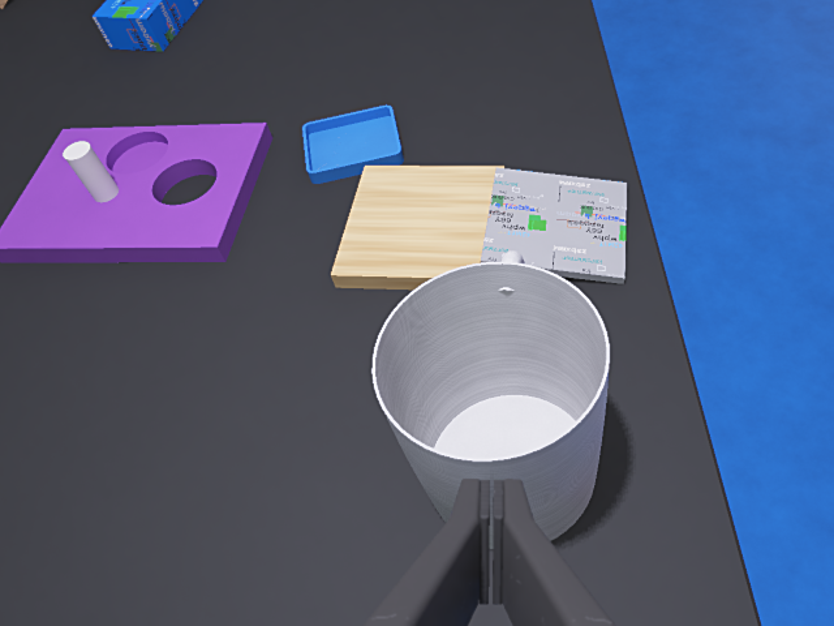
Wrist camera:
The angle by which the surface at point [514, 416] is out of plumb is 90 degrees.
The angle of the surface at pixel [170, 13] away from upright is 0 degrees.
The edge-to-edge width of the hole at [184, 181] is 5 cm.
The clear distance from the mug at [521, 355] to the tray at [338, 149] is 18 cm.
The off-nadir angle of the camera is 39 degrees.
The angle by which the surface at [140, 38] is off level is 90 degrees.
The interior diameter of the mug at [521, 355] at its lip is 9 cm.
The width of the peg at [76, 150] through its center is 2 cm.
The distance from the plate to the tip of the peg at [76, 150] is 4 cm.
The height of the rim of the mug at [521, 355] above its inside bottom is 10 cm.
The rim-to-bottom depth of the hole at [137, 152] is 1 cm.
